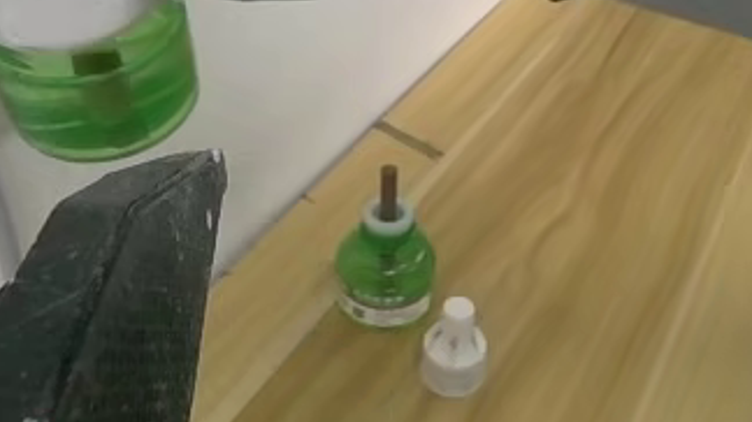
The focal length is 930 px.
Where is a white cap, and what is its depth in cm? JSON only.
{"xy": [451, 351], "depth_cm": 37.0}
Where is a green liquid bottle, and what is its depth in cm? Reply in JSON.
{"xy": [89, 68], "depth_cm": 17.7}
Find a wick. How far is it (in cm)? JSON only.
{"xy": [391, 186], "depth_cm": 37.7}
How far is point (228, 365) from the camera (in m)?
0.38
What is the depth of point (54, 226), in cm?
7.5
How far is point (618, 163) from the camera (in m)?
0.51
